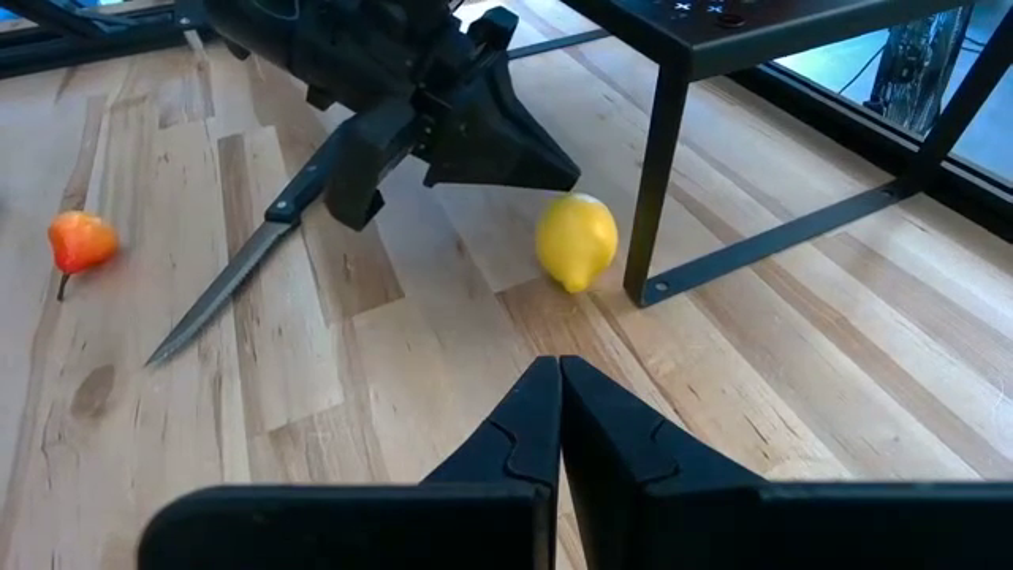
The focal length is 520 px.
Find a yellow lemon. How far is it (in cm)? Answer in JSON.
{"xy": [573, 243], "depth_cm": 26.2}
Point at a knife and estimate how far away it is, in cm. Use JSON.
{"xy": [239, 276], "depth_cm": 28.9}
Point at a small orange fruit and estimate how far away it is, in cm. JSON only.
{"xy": [84, 243], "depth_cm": 29.1}
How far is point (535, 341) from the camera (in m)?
0.257
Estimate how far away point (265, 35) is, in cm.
25.1
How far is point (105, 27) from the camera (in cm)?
50.7
